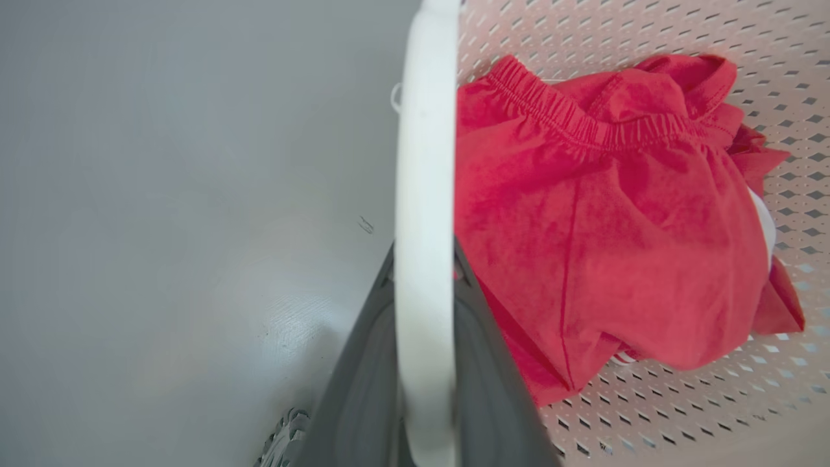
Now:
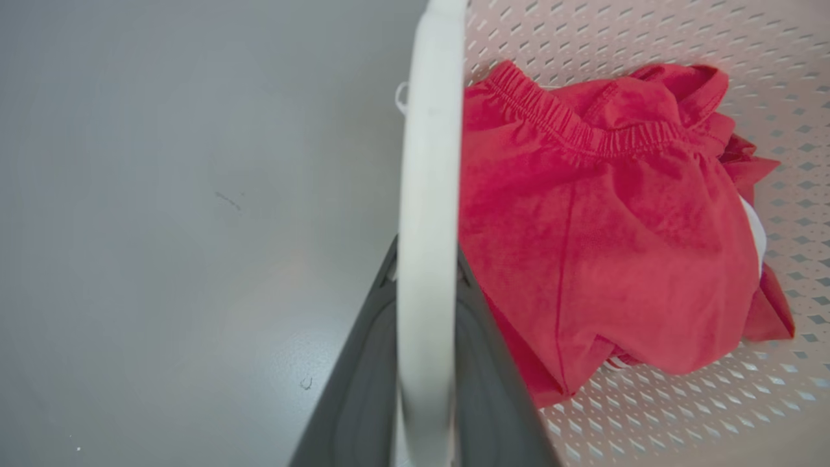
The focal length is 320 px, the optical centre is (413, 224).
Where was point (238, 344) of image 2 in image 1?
[258, 187]
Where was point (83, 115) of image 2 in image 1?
[155, 52]
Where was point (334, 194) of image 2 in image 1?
[307, 91]
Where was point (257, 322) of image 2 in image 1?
[268, 173]
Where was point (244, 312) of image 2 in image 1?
[260, 167]
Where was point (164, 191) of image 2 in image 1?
[206, 94]
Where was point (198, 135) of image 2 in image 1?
[223, 59]
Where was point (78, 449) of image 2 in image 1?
[164, 260]
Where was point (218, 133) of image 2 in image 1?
[234, 57]
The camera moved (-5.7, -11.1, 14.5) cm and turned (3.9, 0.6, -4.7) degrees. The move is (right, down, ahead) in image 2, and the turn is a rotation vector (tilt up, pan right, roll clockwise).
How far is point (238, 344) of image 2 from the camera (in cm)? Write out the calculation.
Same point in image 1: (258, 187)
Lens distortion: small
With the camera's turn undone = (258, 187) rotated by (-3.9, -0.6, 4.7) degrees = (258, 196)
Disparity in y = 196 - 344 = -148 px
Pixels from centre = 196 - 224 = -28 px
Depth = (focal length × move down - pixels from centre × move ahead) / disparity = (320 × (-11.1) - (-28) × 14.5) / (-148) = (-3552 - (-406)) / (-148) = -3146 / (-148) = 21.3 cm
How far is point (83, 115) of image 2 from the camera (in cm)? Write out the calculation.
Same point in image 1: (155, 52)
Lens distortion: too large to triangulate
Depth ≈ 17.9 cm
